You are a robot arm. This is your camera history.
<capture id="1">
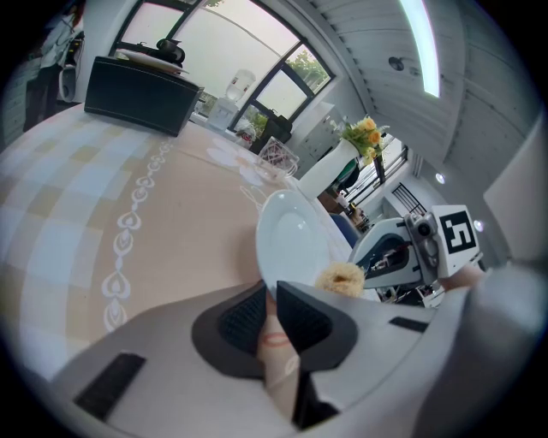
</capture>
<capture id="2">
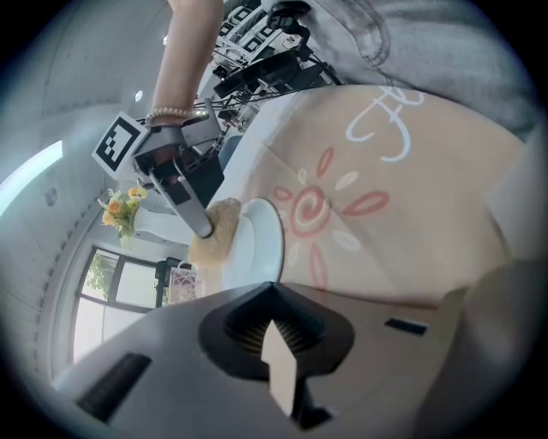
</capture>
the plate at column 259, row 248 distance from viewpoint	13.4 cm
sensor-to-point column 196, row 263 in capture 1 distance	9.0 cm
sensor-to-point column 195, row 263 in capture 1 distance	8.9 cm
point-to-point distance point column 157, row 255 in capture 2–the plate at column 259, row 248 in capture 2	255.9 cm
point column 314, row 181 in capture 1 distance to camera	43.4 cm
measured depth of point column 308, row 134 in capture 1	183.0 cm
